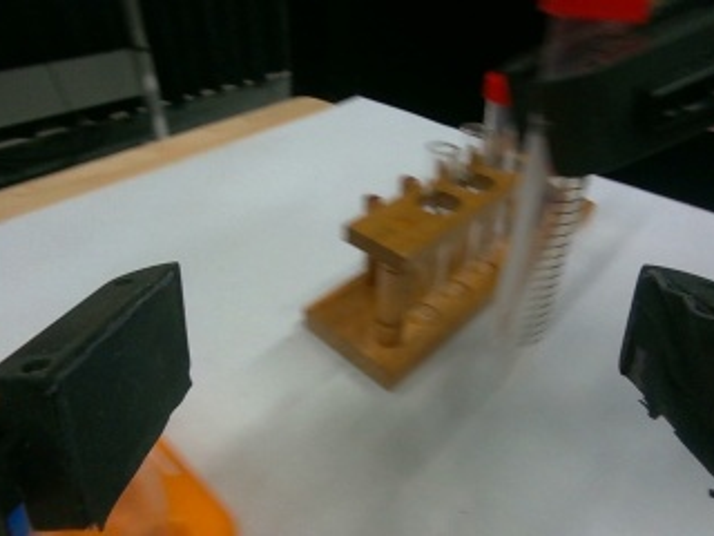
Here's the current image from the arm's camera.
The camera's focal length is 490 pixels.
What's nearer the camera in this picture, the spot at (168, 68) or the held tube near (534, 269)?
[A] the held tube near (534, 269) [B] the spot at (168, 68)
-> A
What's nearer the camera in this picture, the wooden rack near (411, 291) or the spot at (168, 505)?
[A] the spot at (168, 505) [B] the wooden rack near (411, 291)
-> A
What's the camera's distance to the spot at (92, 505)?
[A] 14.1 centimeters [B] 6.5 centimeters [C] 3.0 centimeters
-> B
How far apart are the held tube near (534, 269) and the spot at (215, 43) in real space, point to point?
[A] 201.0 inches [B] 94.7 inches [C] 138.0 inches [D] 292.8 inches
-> B
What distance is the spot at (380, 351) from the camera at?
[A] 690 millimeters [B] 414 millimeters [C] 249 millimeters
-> C
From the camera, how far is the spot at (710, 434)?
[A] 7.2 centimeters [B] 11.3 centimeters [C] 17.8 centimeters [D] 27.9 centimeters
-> A
